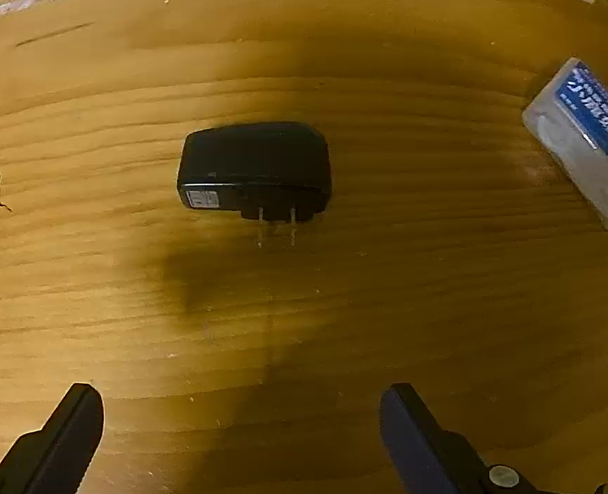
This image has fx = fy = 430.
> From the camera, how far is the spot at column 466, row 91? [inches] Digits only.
8.6
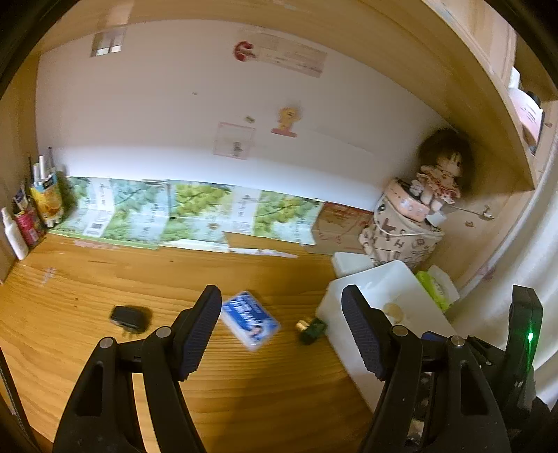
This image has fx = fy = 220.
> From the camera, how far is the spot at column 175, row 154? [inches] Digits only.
14.8
